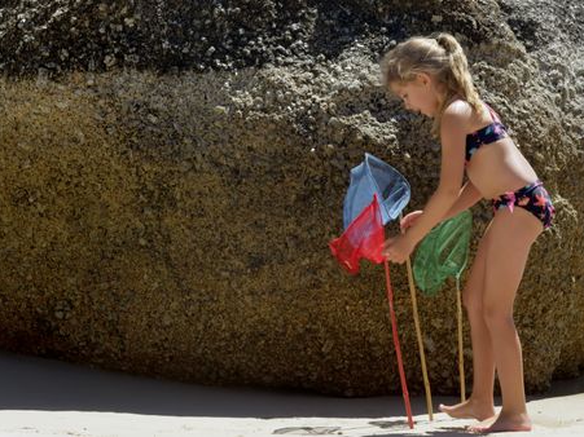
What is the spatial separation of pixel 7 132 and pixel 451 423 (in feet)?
7.07

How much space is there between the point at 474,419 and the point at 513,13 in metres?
1.88

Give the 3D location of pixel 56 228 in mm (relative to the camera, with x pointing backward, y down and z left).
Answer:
(-9558, 36, 880)

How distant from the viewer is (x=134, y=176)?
360 inches

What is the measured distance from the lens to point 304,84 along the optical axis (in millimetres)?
9051

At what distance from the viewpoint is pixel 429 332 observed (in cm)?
920

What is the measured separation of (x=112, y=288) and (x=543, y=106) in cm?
172

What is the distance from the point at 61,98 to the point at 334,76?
1.00 metres

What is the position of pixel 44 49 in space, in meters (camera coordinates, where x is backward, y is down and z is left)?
(-9.39, -0.62, 0.91)

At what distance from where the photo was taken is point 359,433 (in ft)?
26.3

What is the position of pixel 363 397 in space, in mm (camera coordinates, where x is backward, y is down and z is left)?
(-9349, 654, -260)

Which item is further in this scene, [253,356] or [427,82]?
[253,356]

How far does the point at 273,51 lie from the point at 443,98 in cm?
142

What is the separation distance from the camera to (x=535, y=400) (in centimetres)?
930

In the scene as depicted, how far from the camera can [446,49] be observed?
790cm

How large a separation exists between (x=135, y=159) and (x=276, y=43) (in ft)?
2.16

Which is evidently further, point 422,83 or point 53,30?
point 53,30

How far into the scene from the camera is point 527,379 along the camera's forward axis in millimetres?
9392

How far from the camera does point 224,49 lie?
30.1 ft

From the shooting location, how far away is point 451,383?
367 inches
